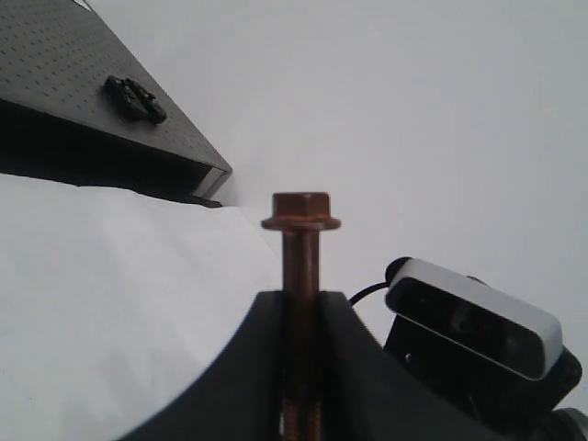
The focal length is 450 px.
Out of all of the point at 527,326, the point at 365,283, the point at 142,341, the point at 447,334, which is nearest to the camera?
the point at 527,326

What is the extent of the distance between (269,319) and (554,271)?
0.68 m

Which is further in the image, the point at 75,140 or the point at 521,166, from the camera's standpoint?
the point at 521,166

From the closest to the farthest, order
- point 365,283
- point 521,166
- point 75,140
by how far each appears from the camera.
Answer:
point 75,140 < point 521,166 < point 365,283

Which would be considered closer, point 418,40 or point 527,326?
point 527,326

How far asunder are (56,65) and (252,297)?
0.43 meters

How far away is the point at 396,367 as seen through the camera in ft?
0.27

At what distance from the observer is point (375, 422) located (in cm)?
6.3

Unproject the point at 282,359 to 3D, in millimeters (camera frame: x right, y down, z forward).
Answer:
(-3, 36, 104)

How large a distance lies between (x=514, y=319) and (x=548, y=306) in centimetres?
56.7

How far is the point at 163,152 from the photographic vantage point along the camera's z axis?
27.92 inches

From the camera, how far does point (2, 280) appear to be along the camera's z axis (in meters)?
0.38

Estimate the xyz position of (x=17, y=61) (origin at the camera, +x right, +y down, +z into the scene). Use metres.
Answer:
(-0.343, -0.174, 0.568)

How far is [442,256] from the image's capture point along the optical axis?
0.72m

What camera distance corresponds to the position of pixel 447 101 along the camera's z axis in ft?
2.38

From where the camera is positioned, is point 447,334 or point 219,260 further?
point 219,260

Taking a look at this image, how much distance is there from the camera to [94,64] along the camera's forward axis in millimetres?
772

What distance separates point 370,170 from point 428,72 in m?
0.18

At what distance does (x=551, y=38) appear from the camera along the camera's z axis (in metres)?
0.67

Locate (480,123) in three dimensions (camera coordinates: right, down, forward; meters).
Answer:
(0.288, -0.120, 0.705)

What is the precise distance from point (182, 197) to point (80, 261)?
342 mm

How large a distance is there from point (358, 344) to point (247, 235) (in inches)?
30.21

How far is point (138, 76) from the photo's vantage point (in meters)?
0.91
